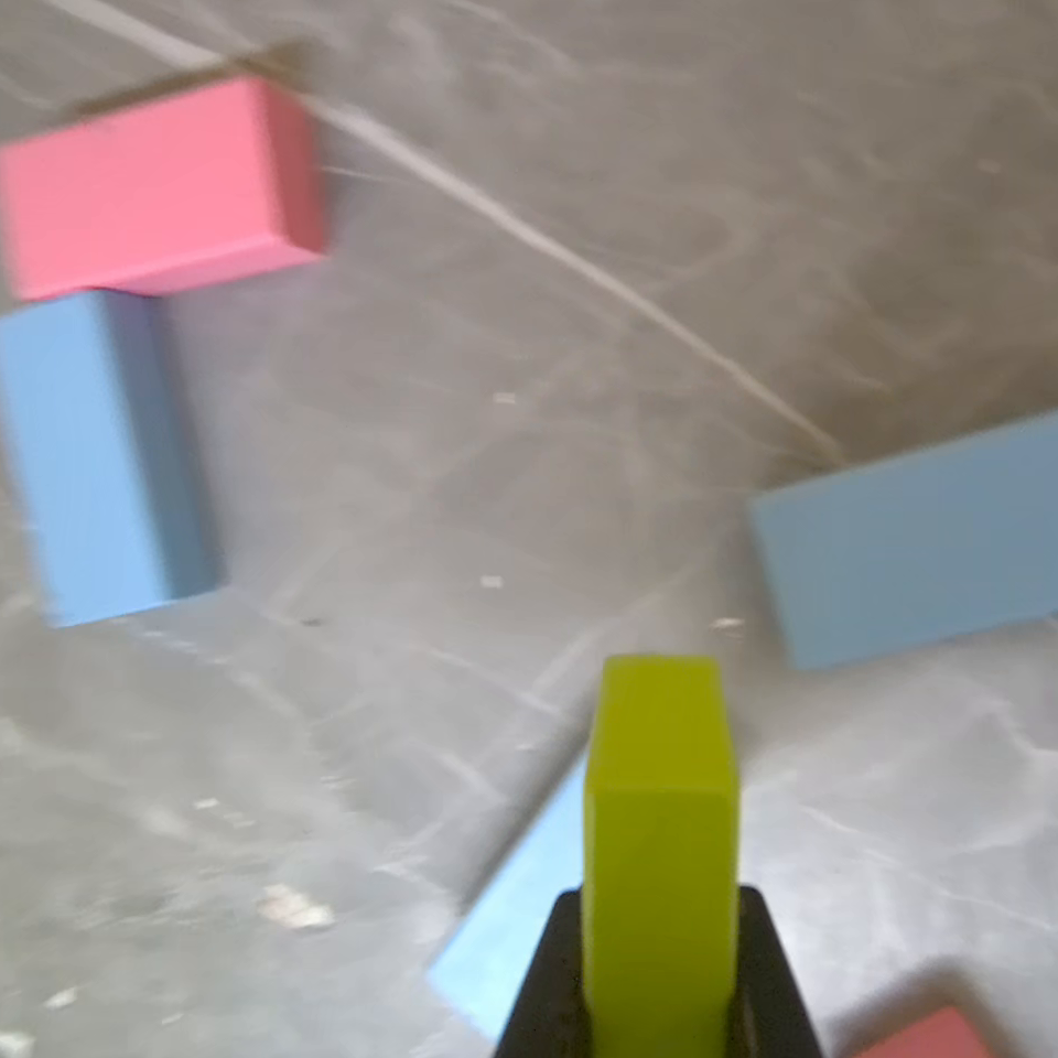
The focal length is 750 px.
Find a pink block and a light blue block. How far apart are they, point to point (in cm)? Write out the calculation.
Pink block: at (169, 196), depth ≈ 14.0 cm
Light blue block: at (999, 527), depth ≈ 11.9 cm
Difference in the image plane ≈ 15.7 cm
Depth difference = 14.0 − 11.9 = 2.1 cm
Distance = √(difference in the image plane² + depth difference²) = √(15.7² + 2.1²) = 15.8 cm
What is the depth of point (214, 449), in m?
0.161
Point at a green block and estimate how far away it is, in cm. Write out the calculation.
Location: (660, 780)
Opposite edges: (582, 909), (736, 910)
Apparent span = √((736 − 582)² + (910 − 909)²) = 154 px
True span ≈ 1.4 cm
Distance = focal length × true span / apparent span = 750 × 1.4 / 154 = 6.8 cm
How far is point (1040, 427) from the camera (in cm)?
11.7
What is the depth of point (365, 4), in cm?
14.6
